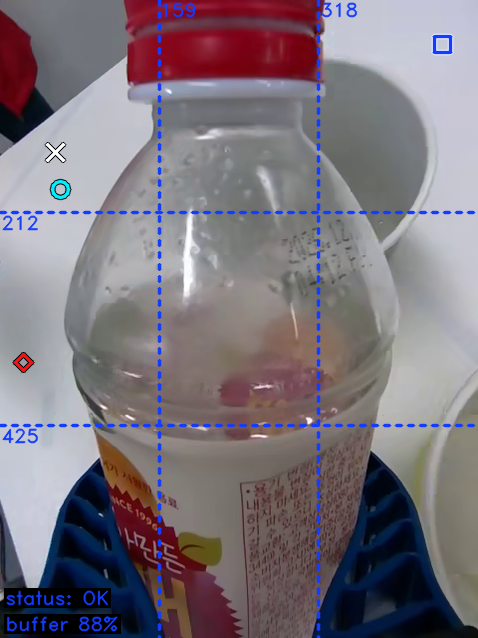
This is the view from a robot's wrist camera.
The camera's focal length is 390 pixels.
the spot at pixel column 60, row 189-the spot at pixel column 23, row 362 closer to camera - The spot at pixel column 23, row 362.
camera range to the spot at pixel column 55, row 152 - 704mm.
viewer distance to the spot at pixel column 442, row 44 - 552mm.
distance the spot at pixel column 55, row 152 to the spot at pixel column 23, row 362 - 391mm.
